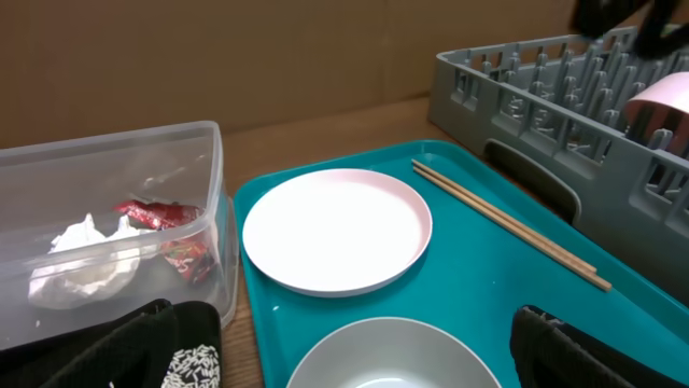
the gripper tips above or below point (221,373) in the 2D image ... Above.
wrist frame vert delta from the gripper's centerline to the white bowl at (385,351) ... Down by 121 millimeters.
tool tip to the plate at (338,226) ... 272 millimeters.
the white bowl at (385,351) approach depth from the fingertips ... 90 millimeters.
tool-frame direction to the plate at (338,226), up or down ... Down.
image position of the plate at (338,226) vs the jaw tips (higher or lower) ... Higher.
